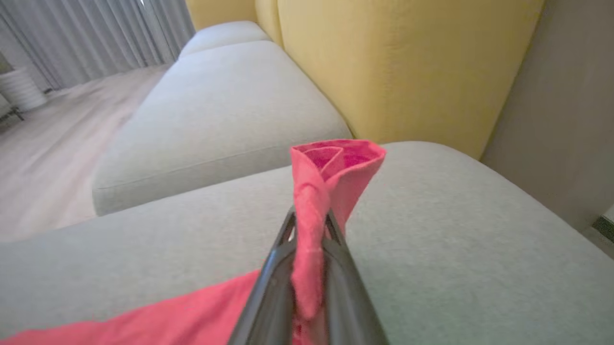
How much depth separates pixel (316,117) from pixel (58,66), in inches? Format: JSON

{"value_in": 81.8}

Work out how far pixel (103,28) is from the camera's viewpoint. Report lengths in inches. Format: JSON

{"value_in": 99.2}

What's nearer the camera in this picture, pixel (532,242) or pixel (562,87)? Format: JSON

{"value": "pixel (532,242)"}

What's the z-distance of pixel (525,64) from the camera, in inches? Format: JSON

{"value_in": 16.8}

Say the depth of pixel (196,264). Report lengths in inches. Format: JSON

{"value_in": 8.7}

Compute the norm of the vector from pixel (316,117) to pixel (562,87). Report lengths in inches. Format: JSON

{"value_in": 17.4}

